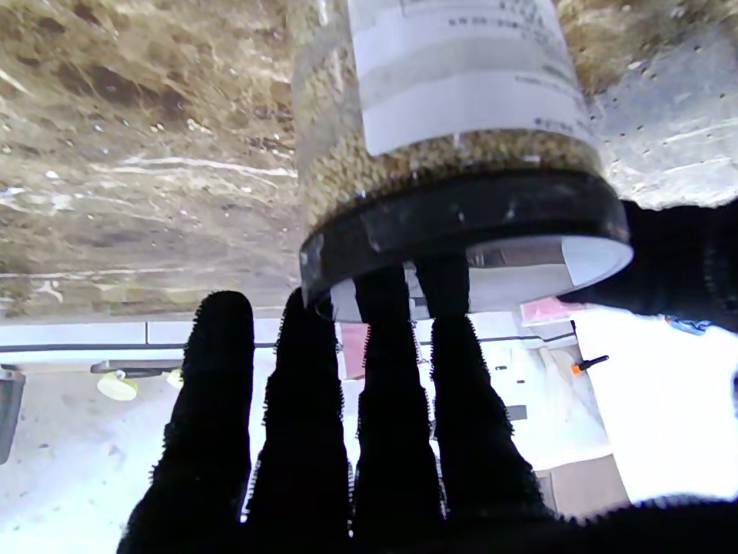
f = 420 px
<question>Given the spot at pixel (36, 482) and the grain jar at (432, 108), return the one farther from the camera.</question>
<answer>The spot at pixel (36, 482)</answer>
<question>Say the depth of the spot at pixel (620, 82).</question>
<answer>174 mm</answer>
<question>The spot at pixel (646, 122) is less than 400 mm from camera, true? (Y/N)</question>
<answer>Y</answer>
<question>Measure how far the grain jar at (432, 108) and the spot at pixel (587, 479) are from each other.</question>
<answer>1317 mm</answer>
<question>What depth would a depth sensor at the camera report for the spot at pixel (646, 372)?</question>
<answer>1159 mm</answer>
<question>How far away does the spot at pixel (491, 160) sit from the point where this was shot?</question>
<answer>79 mm</answer>
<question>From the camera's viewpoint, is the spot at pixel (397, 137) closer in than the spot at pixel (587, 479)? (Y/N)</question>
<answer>Y</answer>
